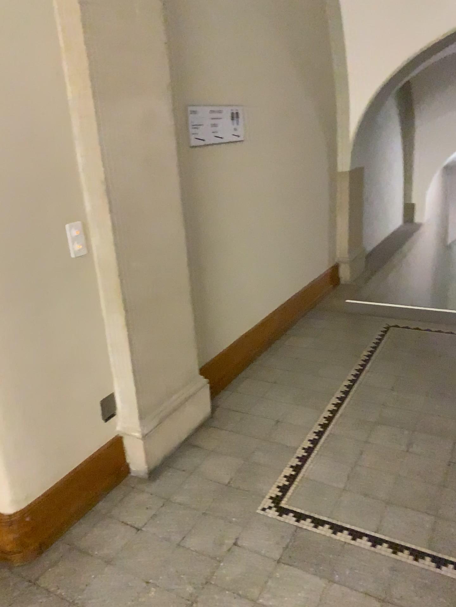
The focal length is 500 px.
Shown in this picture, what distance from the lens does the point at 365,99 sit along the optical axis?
15.3ft

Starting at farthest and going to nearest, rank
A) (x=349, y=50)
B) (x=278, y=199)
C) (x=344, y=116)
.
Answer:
(x=344, y=116)
(x=349, y=50)
(x=278, y=199)

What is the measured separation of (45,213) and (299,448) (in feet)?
5.51

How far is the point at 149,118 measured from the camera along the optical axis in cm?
228

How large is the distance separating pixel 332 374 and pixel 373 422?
61 cm

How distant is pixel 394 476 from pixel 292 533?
60 cm

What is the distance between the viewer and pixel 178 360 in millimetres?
2701

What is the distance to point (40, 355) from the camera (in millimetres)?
2027

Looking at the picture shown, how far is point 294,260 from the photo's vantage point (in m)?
4.30

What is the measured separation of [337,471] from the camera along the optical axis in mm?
2410

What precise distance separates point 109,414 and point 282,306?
206cm

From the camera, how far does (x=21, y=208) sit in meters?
1.88

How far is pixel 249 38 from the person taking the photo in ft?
10.7

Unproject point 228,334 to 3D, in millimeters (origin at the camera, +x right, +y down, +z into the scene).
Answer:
(7, 255, 3416)

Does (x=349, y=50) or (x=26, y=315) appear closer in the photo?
(x=26, y=315)

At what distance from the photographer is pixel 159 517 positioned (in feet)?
7.27

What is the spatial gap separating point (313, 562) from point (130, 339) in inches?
47.3

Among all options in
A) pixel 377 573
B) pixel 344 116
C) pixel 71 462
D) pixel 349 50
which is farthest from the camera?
pixel 344 116

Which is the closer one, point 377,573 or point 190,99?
point 377,573

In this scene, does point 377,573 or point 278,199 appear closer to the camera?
point 377,573

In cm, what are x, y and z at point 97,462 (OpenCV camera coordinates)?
(-61, 78, 236)

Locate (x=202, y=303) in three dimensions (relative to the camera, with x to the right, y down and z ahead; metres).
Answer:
(-0.15, 0.04, 3.11)

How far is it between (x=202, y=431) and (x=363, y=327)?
1.86 m
